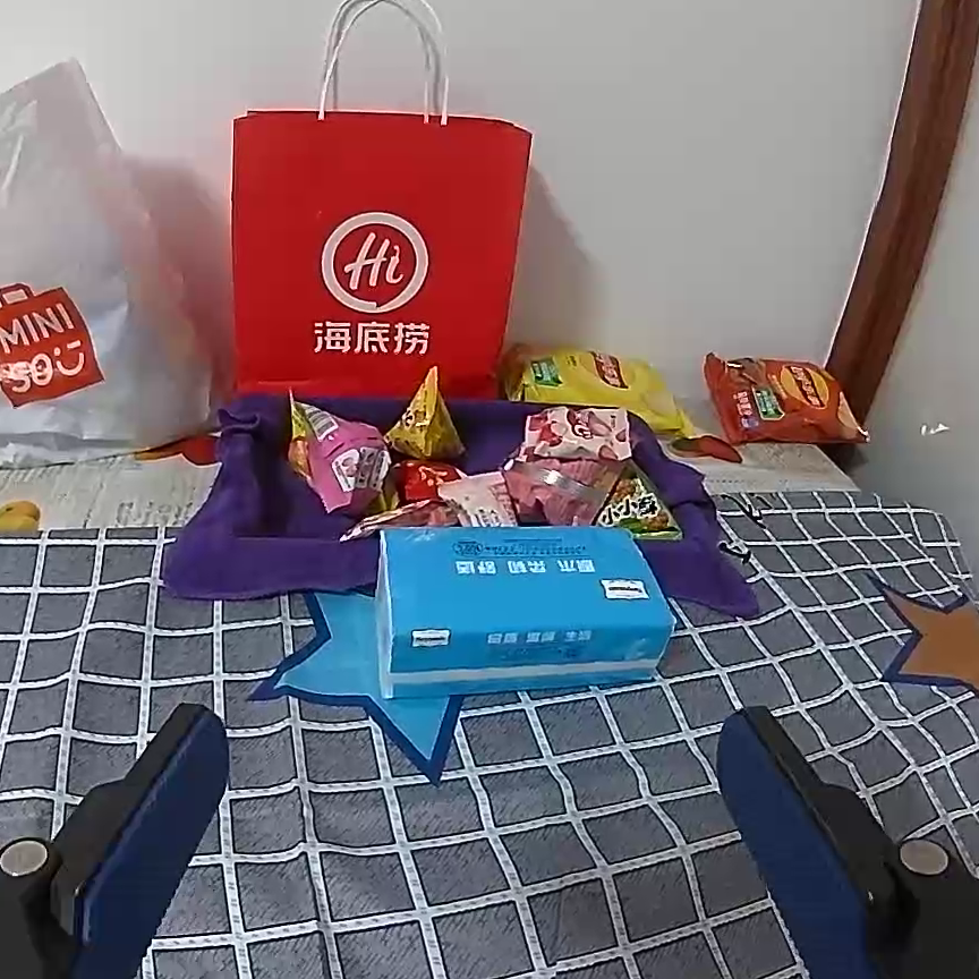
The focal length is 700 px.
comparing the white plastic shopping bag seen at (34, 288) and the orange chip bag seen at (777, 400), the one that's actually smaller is the orange chip bag.
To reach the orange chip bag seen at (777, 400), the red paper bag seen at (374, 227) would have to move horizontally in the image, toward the right.
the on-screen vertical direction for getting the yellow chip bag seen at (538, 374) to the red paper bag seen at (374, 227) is up
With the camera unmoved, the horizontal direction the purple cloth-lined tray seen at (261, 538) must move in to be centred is right.
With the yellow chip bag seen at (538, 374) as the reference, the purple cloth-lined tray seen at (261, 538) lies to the left in the picture.
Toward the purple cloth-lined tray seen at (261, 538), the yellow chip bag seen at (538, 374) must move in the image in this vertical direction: down.
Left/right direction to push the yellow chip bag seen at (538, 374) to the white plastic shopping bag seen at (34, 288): left.
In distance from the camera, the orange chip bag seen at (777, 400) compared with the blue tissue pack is farther.
